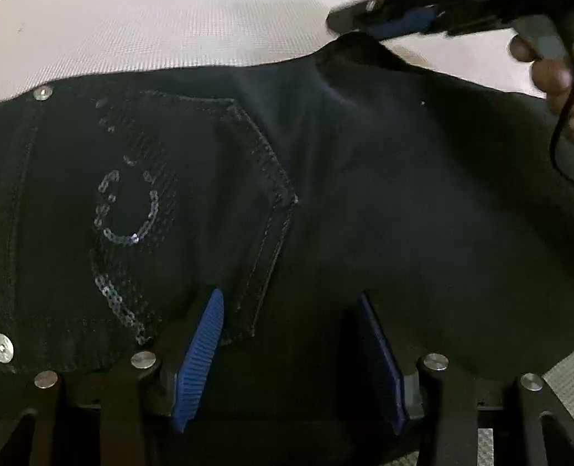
What's the depth to the back pocket at column 187, row 209?
0.127 m
Need the closer of the cream woven mattress at column 175, row 20 and point column 220, row 254 to the camera.
point column 220, row 254
Does point column 450, row 80 appear closer to the camera than point column 321, row 98 in this picture? True or false?
false
Need depth of point column 450, row 249 from the camera.
0.145 m
